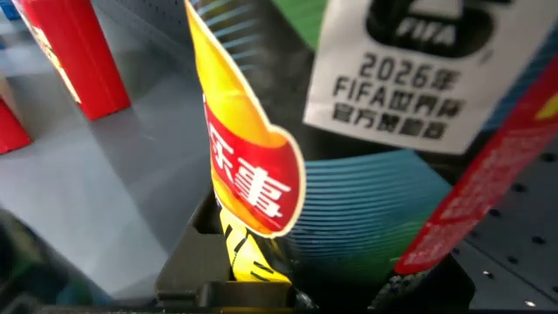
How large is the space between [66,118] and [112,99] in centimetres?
7.6

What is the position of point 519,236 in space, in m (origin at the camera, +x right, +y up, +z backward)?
(0.142, -0.047, -0.166)

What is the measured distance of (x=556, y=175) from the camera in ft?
0.466

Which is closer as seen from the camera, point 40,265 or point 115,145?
point 40,265

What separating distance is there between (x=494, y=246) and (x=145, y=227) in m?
0.283

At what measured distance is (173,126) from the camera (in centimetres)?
38.7

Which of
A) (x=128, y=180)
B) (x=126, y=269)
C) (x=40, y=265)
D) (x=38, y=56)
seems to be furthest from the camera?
(x=38, y=56)

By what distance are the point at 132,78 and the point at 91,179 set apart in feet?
0.738

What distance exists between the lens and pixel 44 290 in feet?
0.420

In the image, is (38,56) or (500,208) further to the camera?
(38,56)

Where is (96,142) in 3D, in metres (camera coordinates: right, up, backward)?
(-0.233, 0.018, -0.363)

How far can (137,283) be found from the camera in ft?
0.777

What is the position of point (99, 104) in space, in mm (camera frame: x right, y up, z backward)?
(-240, 70, -381)

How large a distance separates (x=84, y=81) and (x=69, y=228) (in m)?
0.187

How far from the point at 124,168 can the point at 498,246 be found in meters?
0.355

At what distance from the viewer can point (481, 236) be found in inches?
7.29

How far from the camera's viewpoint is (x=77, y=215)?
283 mm

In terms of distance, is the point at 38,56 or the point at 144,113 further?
the point at 38,56

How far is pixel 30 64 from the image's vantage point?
0.523m

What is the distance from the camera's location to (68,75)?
0.338 m

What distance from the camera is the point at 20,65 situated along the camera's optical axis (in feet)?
1.701

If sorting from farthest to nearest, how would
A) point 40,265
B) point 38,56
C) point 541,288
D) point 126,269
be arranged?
point 38,56 → point 126,269 → point 541,288 → point 40,265

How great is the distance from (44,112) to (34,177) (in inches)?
5.57
